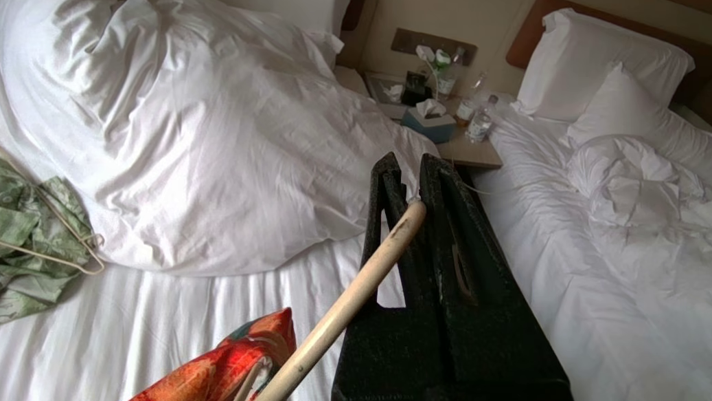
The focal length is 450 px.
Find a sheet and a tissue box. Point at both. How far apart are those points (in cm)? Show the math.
Sheet: pixel (632, 380), depth ≈ 103.1 cm
Tissue box: pixel (437, 127), depth ≈ 152.2 cm
Difference across the image ≈ 76.0 cm
Depth difference = 152.2 − 103.1 = 49.1 cm
Total distance = √(difference across the image² + depth difference²) = √(76.0² + 49.1²) = 90.5 cm
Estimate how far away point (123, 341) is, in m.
0.720
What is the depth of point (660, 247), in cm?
115.2
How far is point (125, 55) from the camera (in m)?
0.752
